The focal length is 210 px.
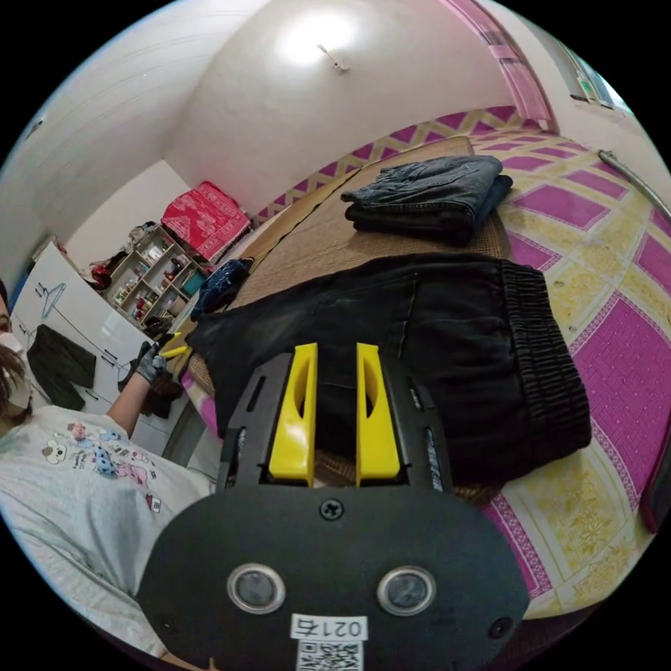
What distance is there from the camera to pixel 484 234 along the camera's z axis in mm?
287

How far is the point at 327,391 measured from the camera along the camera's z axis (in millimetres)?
239

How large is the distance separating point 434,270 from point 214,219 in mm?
3241

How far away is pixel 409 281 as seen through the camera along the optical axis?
27.5cm

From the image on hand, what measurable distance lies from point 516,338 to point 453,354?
0.060 m

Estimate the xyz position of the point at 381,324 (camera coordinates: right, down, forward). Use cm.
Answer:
(5.8, -1.5, 26.3)

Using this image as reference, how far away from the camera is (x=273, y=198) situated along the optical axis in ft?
7.656

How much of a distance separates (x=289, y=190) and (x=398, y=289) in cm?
257.6

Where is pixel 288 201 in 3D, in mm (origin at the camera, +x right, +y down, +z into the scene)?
(-576, -1634, 2271)

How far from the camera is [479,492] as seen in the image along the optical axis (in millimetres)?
116

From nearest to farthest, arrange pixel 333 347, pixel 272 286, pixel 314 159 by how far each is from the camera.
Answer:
pixel 333 347 < pixel 272 286 < pixel 314 159

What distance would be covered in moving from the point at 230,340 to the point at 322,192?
1509 mm

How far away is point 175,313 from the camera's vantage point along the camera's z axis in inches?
96.57

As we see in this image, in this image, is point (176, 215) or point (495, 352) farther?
point (176, 215)

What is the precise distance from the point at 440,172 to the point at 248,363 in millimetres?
604

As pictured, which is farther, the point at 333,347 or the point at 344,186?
the point at 344,186

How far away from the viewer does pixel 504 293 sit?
16.8 cm

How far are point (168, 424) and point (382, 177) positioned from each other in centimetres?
316.4

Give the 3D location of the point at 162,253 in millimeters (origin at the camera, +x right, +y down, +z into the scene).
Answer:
(-2490, -1210, 2319)

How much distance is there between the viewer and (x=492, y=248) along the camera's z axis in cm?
26.1

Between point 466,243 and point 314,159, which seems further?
point 314,159

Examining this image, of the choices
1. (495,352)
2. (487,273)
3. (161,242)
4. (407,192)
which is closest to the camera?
(495,352)

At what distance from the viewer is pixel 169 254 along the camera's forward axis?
2416 mm
